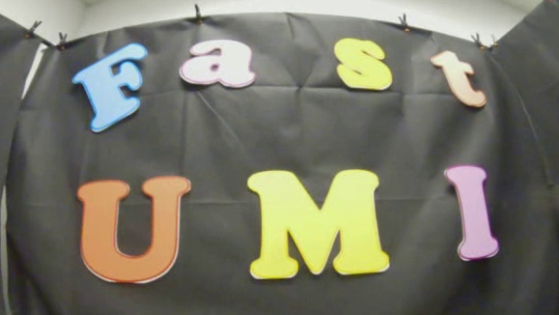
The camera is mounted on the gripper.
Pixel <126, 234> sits 67.2 centimeters from the camera.
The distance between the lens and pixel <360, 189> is 80.6 centimeters.
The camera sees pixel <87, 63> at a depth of 95.4 centimeters.
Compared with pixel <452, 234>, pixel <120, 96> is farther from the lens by 13.5 centimeters.
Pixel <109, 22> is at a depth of 113.7 centimeters.
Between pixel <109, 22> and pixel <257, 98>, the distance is 84.9 centimeters.
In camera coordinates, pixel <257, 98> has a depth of 92.1 centimeters.
